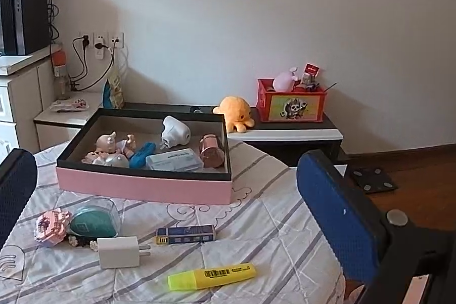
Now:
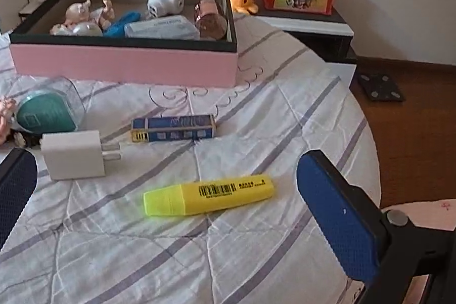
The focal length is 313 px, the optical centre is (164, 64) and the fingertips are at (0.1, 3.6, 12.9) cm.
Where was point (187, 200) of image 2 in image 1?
[197, 280]
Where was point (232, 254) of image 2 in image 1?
out of view
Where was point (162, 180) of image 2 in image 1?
[179, 268]
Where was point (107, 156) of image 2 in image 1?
[142, 253]
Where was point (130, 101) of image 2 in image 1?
[153, 215]
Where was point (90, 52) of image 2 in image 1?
[120, 178]
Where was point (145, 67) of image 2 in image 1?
[163, 190]
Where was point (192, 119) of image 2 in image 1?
[199, 228]
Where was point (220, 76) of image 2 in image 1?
[219, 196]
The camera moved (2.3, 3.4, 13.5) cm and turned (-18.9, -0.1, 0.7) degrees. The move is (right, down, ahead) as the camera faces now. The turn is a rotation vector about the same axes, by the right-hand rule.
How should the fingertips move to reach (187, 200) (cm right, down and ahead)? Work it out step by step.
Same point in image 1: (197, 280)
Lens distortion: too large to triangulate
Estimated depth ≈ 21.6 cm
Right of the camera ≈ 1.7 cm
Down from the camera ≈ 10.1 cm
From the fingertips = (right, down, depth) - fingertips = (1.7, 10.1, 21.6) - (0.1, 3.6, 12.9) = (1.6, 6.5, 8.7) cm
Would the fingertips close on that exact spot? no
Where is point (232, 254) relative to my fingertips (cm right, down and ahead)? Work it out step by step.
Same point in image 1: out of view, so can't triangulate
Estimated depth ≈ 18.6 cm
Right of the camera ≈ 4.8 cm
Down from the camera ≈ 13.3 cm
From the fingertips = (right, down, depth) - fingertips = (4.8, 13.3, 18.6) - (0.1, 3.6, 12.9) = (4.7, 9.7, 5.7) cm
Would the fingertips close on that exact spot? no
